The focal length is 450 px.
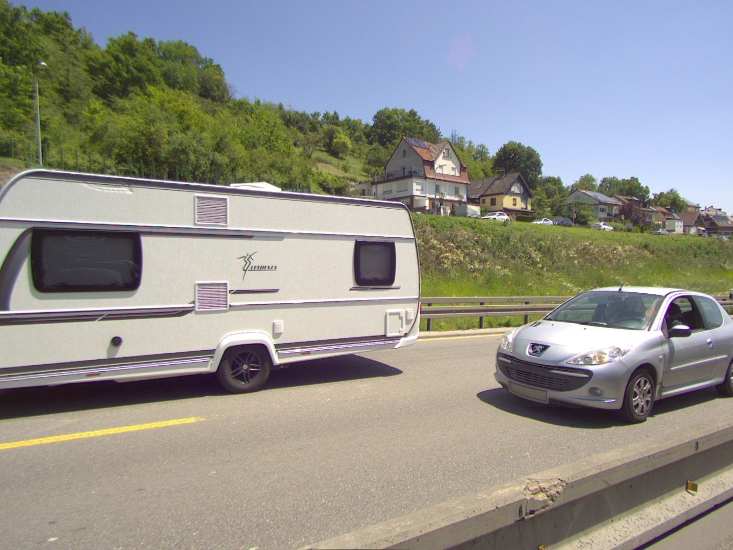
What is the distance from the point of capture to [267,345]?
5830 mm

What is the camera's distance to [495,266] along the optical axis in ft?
97.9

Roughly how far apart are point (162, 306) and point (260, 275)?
1.22m

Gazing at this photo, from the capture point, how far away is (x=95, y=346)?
477cm

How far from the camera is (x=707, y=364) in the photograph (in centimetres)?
591

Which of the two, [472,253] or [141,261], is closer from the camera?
[141,261]

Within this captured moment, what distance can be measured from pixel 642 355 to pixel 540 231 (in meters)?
42.3

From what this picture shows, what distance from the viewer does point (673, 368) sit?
17.5ft

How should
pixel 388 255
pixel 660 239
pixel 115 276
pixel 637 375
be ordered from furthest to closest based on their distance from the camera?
pixel 660 239, pixel 388 255, pixel 637 375, pixel 115 276

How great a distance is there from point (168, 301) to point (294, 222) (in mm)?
1856

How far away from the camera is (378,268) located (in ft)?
22.0

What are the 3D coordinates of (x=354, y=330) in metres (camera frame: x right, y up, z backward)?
(-0.18, -0.77, -6.51)

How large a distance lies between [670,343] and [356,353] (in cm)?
391

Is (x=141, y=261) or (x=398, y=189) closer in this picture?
(x=141, y=261)

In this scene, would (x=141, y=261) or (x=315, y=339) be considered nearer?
(x=141, y=261)

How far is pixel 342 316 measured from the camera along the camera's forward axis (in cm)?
640

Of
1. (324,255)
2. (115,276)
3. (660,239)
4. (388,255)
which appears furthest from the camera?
(660,239)

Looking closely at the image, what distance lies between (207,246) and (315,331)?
5.85ft

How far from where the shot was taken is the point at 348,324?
21.1ft

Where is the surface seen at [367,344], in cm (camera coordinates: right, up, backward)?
(1, -99, -664)

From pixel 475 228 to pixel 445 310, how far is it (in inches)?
1135

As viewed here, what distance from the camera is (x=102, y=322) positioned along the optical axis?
4.83 m

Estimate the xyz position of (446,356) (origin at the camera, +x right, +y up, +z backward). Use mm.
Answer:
(1488, -1456, -8408)
